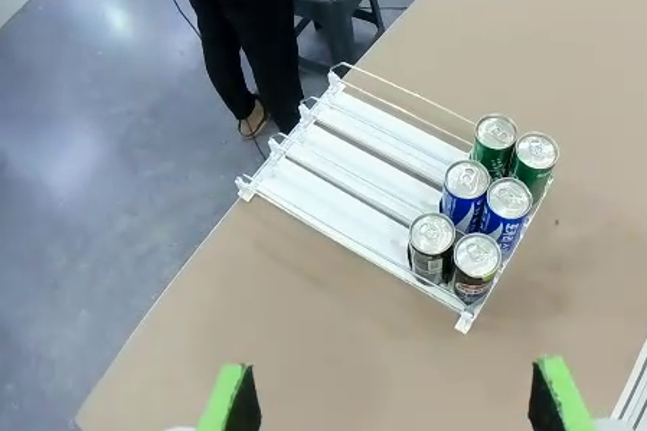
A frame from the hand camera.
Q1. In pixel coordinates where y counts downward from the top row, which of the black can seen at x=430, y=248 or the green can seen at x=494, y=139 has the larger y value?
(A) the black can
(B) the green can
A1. A

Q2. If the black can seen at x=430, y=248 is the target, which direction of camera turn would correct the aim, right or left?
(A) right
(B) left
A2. A

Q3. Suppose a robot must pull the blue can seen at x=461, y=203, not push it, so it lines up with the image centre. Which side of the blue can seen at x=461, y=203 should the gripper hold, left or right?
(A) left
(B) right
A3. A

